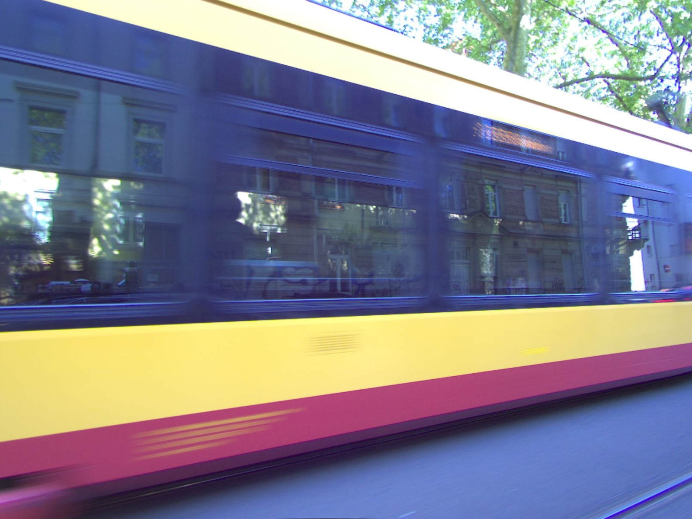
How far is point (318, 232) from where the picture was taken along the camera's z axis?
283 cm

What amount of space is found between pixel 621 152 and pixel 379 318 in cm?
371

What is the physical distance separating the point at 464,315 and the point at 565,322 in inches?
54.6

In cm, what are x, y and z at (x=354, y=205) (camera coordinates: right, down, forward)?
(12, -71, 584)

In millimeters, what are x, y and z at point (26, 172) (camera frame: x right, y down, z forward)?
(-1536, -402, 1990)

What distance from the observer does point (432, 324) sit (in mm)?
3342

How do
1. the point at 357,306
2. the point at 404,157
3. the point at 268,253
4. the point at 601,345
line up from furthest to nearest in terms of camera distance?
the point at 601,345 > the point at 404,157 > the point at 357,306 > the point at 268,253

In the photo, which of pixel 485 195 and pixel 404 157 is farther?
pixel 485 195

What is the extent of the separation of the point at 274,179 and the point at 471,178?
178cm

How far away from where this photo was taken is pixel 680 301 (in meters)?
5.49

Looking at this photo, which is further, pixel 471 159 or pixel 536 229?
pixel 536 229

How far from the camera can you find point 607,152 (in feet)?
15.4

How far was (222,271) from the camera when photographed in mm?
4824

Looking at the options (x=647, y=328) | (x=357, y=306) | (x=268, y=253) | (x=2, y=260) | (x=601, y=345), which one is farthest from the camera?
(x=647, y=328)

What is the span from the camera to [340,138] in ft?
9.68

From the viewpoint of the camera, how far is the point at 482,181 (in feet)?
12.0

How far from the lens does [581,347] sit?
4.39 m

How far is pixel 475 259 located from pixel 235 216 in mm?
2672

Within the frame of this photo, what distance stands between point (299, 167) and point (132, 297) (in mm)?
1294

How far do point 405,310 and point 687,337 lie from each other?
4644 millimetres

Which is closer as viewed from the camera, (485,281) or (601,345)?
(485,281)

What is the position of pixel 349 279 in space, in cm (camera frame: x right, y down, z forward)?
(2, 14, 304)

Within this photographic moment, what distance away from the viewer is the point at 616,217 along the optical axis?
4.79 m
